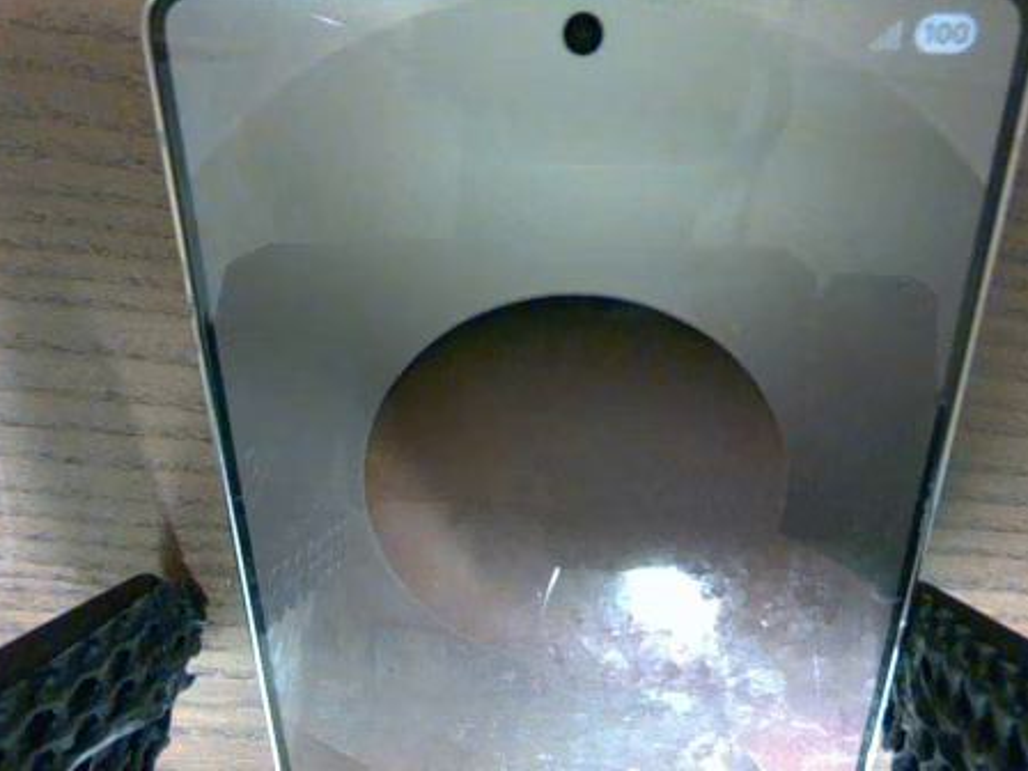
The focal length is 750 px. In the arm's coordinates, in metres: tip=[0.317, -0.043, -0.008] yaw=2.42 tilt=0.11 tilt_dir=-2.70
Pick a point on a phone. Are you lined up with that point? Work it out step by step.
Phone: at (586, 359)
Going straight down, the gripper lands at: (528, 619)
Gap right in the image ~ 0.006 m
Gap up in the image ~ 0.035 m
Image right, in the arm's axes = (cos(yaw), sin(yaw)) = (cos(2.42), sin(2.42)) = (-0.751, 0.661)
Image up, in the arm's axes = (-sin(yaw), cos(yaw)) = (-0.661, -0.751)
Move = gap right * image right + gap up * image up = 0.006 * (-0.751, 0.661) + 0.035 * (-0.661, -0.751) = (-0.028, -0.022) m
Target = tip + move = (0.317, -0.043) + (-0.028, -0.022) = (0.289, -0.065) m
Distance to move = sqrt((-0.028)**2 + (-0.022)**2) = 0.036 m
Lined up (within 0.02 m)? 0.036 >= 0.02, so no
